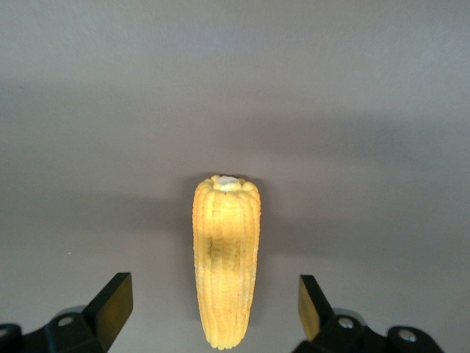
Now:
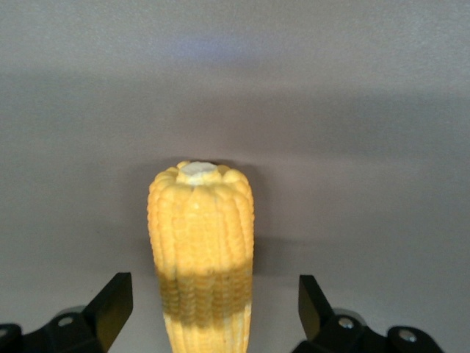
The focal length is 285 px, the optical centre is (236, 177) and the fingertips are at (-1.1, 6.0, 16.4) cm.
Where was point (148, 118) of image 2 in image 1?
[190, 138]
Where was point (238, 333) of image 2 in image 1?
[247, 291]
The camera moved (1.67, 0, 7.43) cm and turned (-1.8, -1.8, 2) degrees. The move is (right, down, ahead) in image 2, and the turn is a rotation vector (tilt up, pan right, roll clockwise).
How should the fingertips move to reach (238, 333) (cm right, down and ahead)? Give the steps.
Same point in image 1: (247, 291)
Lens distortion: small
Without the rotation = (247, 291) rotated by (1.8, 1.8, -2) degrees = (260, 280)
Parallax in y = 280 - 333 = -53 px
Pixels from centre = 280 - 177 = 103 px
Depth = (focal length * move down - pixels from centre * move ahead) / parallax = (285 * 0 - 103 * 7.43) / (-53) = (0 - 765.29) / (-53) = -765.29 / (-53) = 14.4 cm
Right of the camera = (x - centre x) * depth / focal length = (238 - 236) * 14.4 / 285 = 0.1 cm
Down from the camera = (y - centre y) * depth / focal length = (333 - 177) * 14.4 / 285 = 7.9 cm
Offset = (right, down, depth) - fingertips = (0.1, 7.9, 14.4) - (-1.1, 6.0, 16.4) = (1.2, 1.9, -2.0) cm
Between the fingers? maybe
